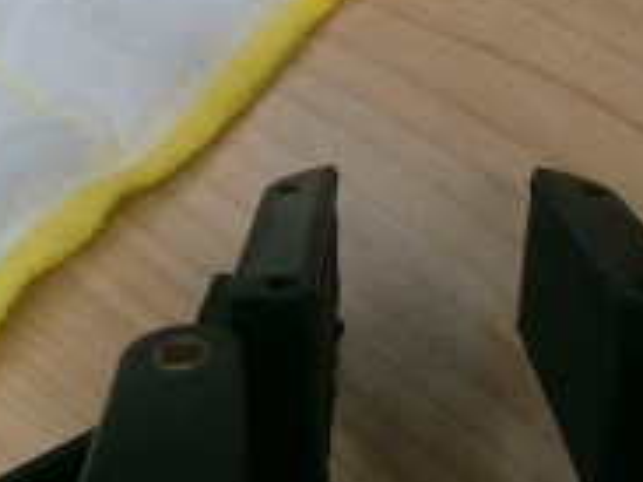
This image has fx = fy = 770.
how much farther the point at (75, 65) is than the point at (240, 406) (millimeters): 71
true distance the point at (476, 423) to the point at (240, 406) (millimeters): 56
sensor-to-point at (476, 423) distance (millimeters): 110
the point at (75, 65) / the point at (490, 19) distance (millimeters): 76
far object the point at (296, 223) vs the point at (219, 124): point at (219, 124)
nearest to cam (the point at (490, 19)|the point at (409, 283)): point at (409, 283)
